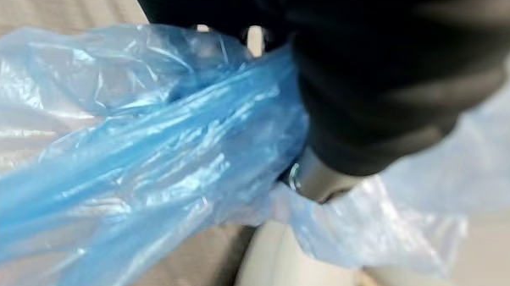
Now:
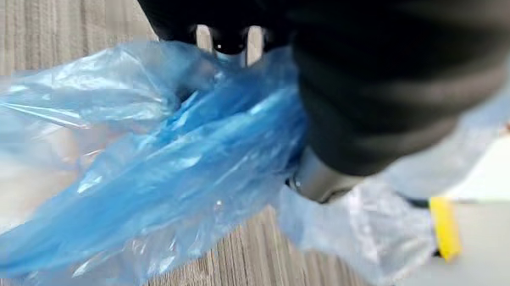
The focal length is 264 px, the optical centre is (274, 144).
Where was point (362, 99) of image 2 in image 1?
on the gripper
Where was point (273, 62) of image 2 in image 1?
moved
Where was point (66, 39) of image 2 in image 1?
out of view
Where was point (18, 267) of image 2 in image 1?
out of view
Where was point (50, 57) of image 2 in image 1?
out of view
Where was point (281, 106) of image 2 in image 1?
moved
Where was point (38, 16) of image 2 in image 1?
out of view
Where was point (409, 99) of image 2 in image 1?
on the gripper
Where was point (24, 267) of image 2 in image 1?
out of view
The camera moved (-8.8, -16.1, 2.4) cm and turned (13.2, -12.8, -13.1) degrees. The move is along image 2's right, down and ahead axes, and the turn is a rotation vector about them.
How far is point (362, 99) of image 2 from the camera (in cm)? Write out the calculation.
Same point in image 1: it moves with the camera, so can't triangulate
Depth ≈ 6.0 cm
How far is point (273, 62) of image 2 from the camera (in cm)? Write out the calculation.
Same point in image 1: it moved, so can't triangulate
Depth ≈ 11.0 cm
